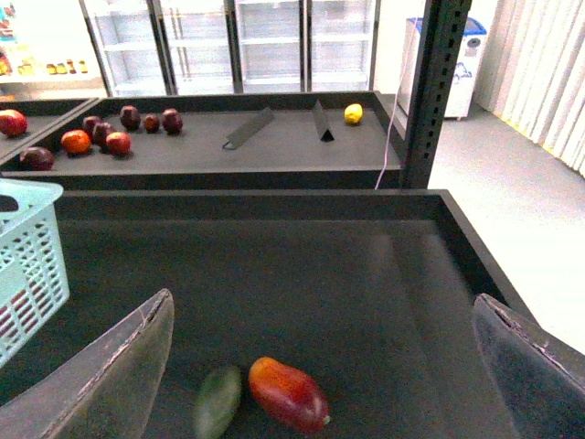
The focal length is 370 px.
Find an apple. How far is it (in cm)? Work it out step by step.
Position in the image: (13, 121)
Edges: (13, 110), (13, 136)
Apparent size = 136 − 110 = 26 px
Actual size ≈ 9.7 cm
Distance from the camera = focal length × actual size / apparent size = 370 × 9.7 / 26 = 138.0 cm
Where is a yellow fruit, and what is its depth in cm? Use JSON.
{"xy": [354, 112], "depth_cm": 134.8}
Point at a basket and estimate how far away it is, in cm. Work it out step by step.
Position in the image: (33, 278)
Edges: (34, 183), (34, 333)
Apparent size = 333 − 183 = 150 px
Actual size ≈ 22.4 cm
Distance from the camera = focal length × actual size / apparent size = 370 × 22.4 / 150 = 55.3 cm
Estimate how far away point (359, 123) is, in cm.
137.9
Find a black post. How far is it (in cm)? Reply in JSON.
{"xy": [445, 17], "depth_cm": 63.6}
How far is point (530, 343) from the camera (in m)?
0.077
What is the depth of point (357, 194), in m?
0.823
